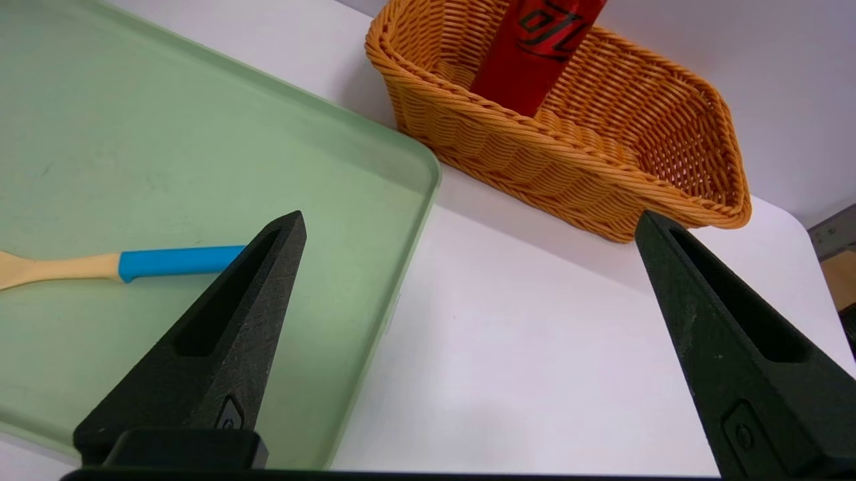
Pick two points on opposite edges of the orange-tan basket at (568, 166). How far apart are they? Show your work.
True span: about 29.2 cm
Opposite edges: (372, 22), (751, 206)
Span in the image = sqrt((751 - 372)^2 + (206 - 22)^2) = 421 px
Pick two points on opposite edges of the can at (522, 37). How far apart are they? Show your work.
True span: about 5.3 cm
Opposite edges: (499, 24), (567, 62)
Span in the image = sqrt((567 - 499)^2 + (62 - 24)^2) = 78 px
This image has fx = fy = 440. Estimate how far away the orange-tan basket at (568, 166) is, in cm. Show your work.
Depth = focal length * true span / span in the image = 440 * 29.2 / 421 = 30.5 cm
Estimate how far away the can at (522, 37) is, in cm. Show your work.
Depth = focal length * true span / span in the image = 440 * 5.3 / 78 = 29.9 cm
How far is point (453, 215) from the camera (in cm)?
33.4
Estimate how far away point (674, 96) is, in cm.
40.6
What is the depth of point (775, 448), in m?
0.065
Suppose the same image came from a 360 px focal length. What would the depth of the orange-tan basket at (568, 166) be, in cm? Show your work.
Depth = focal length * true span / span in the image = 360 * 29.2 / 421 = 25.0 cm
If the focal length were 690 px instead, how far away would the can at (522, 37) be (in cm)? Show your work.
Depth = focal length * true span / span in the image = 690 * 5.3 / 78 = 46.9 cm
